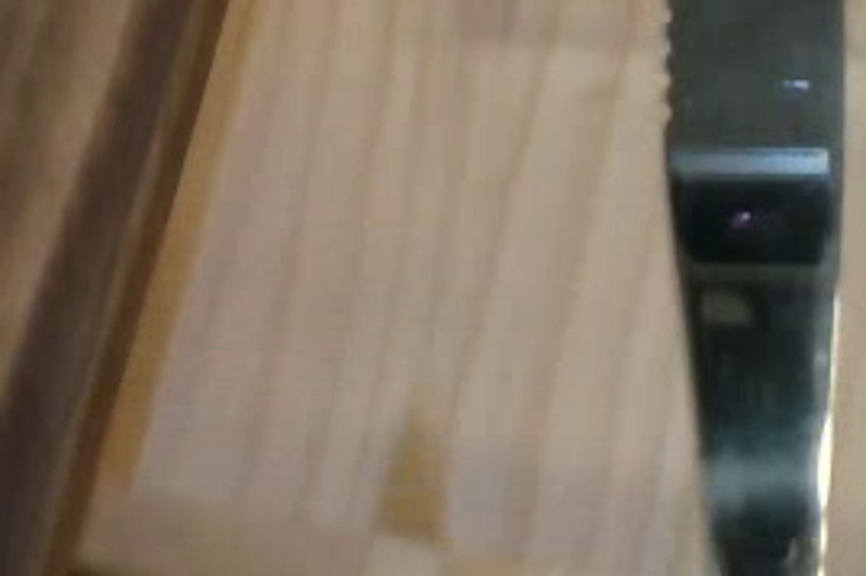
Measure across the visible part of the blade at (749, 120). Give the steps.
Actual span ≈ 1.2 cm
Edges: (671, 120), (841, 120)
Span in pixels = 841 − 671 = 170 px
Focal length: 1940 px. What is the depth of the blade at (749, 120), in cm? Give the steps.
Distance = focal length × actual span / span in pixels = 1940 × 1.2 / 170 = 13.7 cm
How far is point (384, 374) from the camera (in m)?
0.434
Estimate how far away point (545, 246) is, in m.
0.438
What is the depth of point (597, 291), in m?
0.433
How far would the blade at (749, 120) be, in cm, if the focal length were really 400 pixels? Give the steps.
Distance = focal length × actual span / span in pixels = 400 × 1.2 / 170 = 2.8 cm
